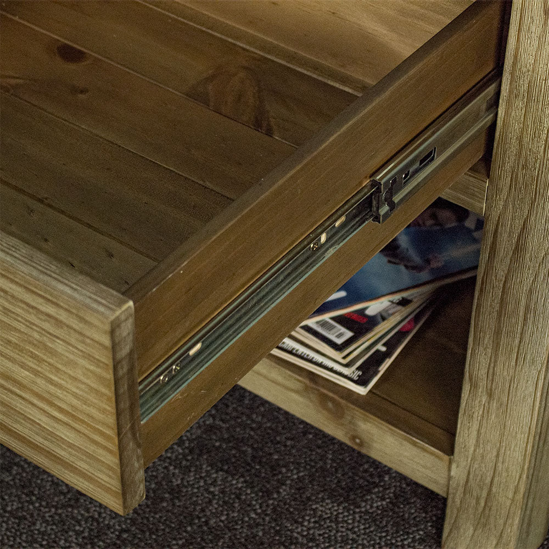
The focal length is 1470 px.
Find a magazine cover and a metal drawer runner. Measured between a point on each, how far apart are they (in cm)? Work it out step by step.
Magazine cover: pixel (414, 259), depth: about 164.0 cm
Metal drawer runner: pixel (325, 239), depth: about 107.3 cm
Offset across the image: about 11.9 cm
Depth offset = 164.0 - 107.3 = 56.7 cm
Distance = sqrt(offset across the image^2 + depth offset^2) = sqrt(11.9^2 + 56.7^2) = 57.9 cm
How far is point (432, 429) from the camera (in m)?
1.521
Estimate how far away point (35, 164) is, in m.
1.275
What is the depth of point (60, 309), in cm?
91.2
